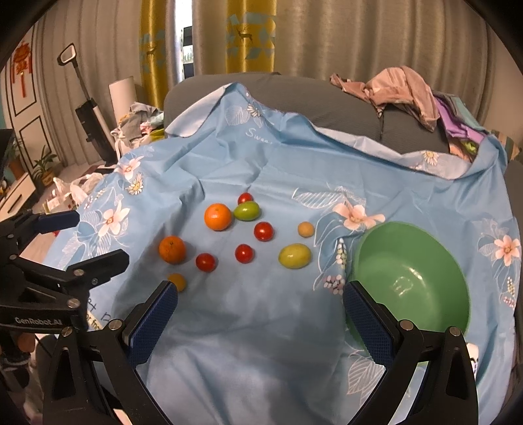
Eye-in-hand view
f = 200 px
1. What sign is the green bowl at (409, 273)'s horizontal offset from centre if leftward counts as positive, negative or positive?
negative
2. Suppose you stand behind the camera facing the same way. Which shoulder, right or left, is the green bowl at (409, 273) closer to?
right
